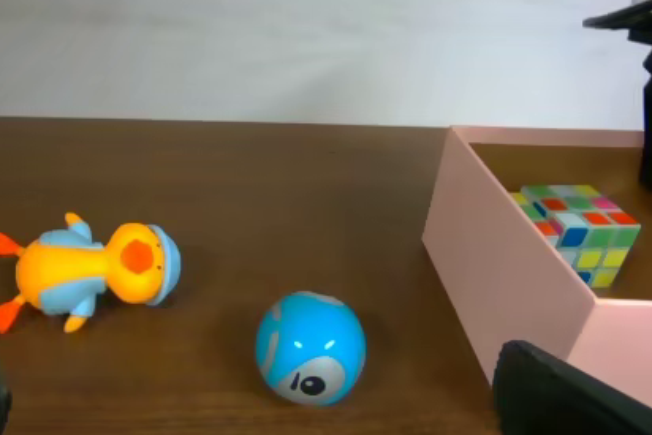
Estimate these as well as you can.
[request] gap between jaw tips and the orange-and-blue toy?
(1) 24 cm
(2) 11 cm
[reply] 1
[request] gap between jaw tips and the multicoloured cube?
(1) 33 cm
(2) 16 cm
[reply] 1
